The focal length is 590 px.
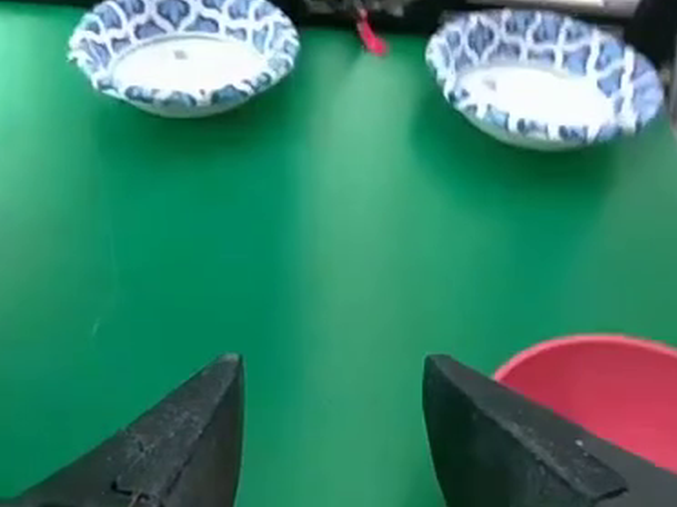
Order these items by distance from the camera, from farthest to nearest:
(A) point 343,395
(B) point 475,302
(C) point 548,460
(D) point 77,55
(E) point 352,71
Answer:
(E) point 352,71, (D) point 77,55, (B) point 475,302, (A) point 343,395, (C) point 548,460

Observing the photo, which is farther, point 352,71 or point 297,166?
point 352,71

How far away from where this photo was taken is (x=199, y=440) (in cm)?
7.0

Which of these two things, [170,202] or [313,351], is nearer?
[313,351]

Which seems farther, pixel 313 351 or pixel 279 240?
pixel 279 240

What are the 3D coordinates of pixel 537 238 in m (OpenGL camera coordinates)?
(0.135, 0.010, -0.419)

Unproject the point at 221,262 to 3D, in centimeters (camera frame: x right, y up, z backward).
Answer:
(-7.5, -0.6, -37.0)

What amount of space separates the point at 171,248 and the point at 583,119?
35.8 centimetres

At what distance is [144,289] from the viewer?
0.35m

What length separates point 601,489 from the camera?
62mm

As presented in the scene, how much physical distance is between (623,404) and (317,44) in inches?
16.42

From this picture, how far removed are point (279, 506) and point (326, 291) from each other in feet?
0.44

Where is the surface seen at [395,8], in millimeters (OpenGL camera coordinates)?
(54, 240, -593)

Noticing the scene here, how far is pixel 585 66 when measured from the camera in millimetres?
548

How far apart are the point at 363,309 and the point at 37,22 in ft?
1.43

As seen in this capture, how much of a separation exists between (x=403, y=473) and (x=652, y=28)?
517mm

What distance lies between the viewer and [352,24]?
593mm

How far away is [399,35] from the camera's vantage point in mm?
593

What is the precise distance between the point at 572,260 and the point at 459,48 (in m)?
0.23

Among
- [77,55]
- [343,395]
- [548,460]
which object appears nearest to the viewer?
[548,460]

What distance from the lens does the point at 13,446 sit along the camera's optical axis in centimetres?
27.4

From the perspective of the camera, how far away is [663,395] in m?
0.28

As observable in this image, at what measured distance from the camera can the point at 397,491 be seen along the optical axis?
28.7cm
